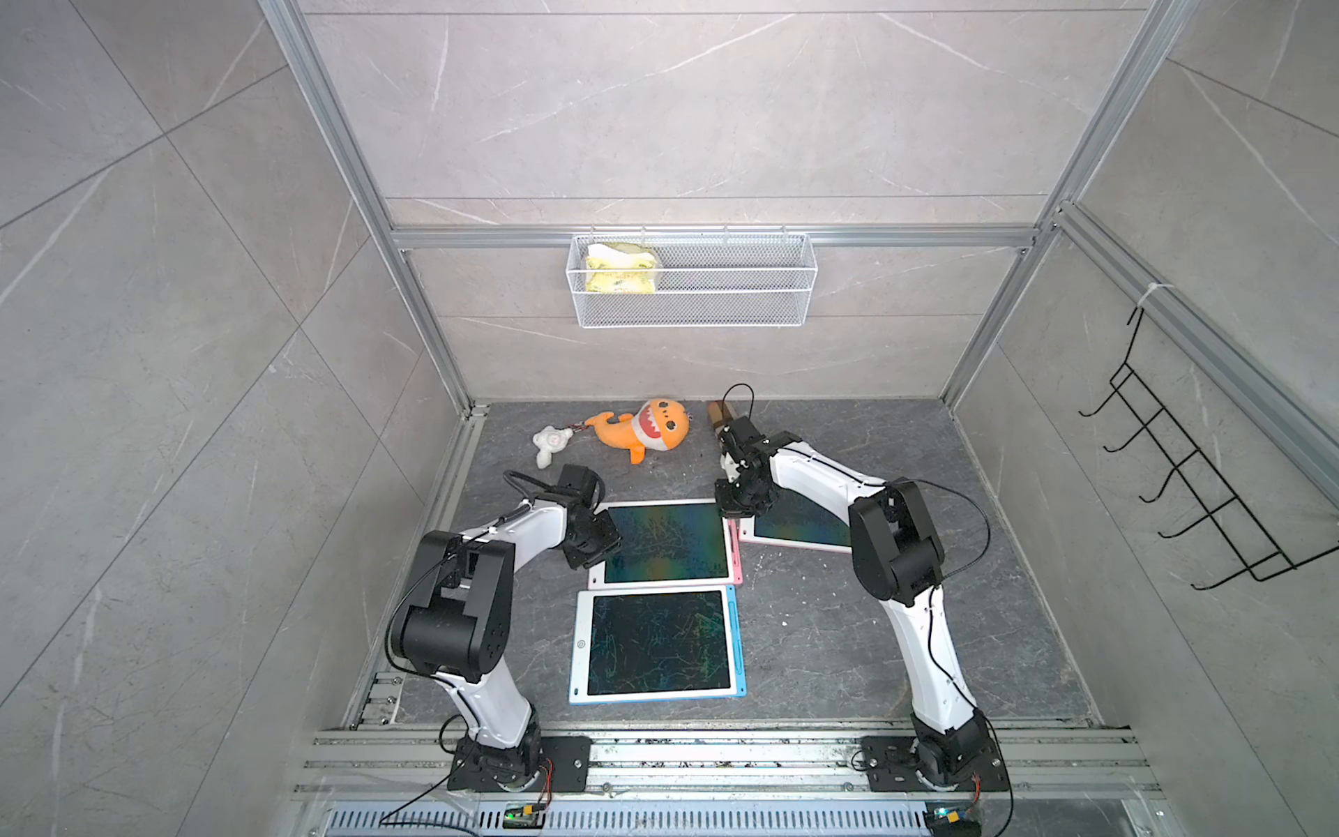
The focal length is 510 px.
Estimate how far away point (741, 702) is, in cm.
81.0
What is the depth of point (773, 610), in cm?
90.4
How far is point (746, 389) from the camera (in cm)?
92.2
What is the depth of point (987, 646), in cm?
86.5
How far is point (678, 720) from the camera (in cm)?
80.0
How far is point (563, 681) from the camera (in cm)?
82.9
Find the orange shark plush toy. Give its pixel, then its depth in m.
(657, 424), 1.069 m
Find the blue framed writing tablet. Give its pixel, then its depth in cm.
(635, 644), 86.0 cm
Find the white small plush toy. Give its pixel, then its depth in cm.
(549, 441), 110.0 cm
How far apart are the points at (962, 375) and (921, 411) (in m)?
0.119
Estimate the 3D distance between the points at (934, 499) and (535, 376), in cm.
93.2
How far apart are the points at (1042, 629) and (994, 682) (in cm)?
14.9
